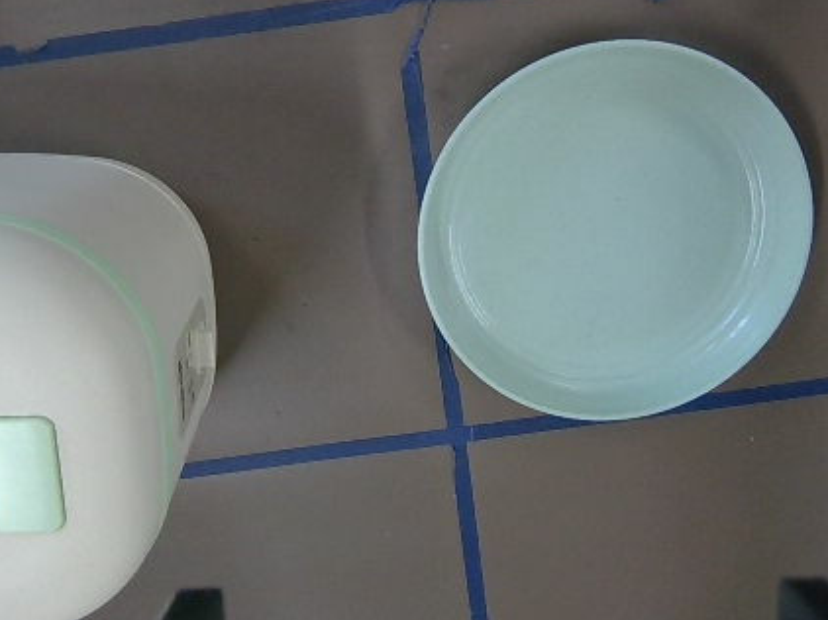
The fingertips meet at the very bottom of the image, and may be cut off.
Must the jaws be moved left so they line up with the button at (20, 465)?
Yes.
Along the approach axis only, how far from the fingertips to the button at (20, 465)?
Approximately 147mm.
